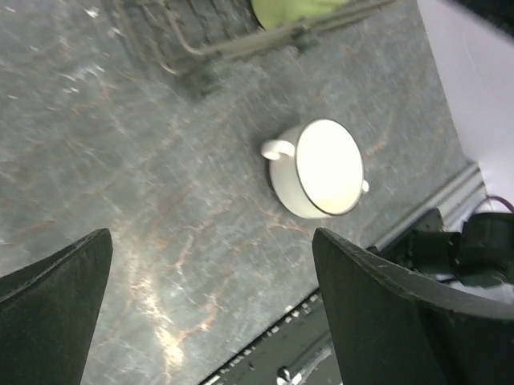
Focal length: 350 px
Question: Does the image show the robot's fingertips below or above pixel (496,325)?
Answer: above

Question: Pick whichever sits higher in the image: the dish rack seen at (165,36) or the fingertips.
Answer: the dish rack seen at (165,36)

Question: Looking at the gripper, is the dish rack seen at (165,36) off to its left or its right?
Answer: left

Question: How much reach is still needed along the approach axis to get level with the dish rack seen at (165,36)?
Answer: roughly 0.257 metres

